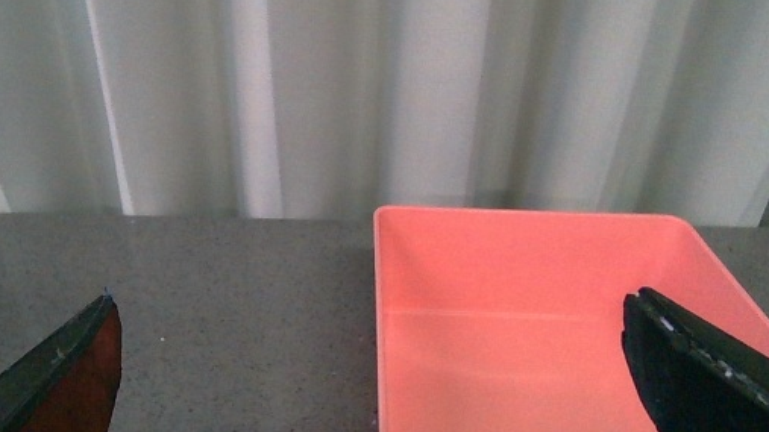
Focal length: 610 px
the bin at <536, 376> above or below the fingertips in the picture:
below
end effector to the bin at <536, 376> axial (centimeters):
24.3
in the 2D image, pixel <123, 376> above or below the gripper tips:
below
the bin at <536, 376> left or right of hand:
right
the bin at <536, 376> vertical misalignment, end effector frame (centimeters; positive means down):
29.4
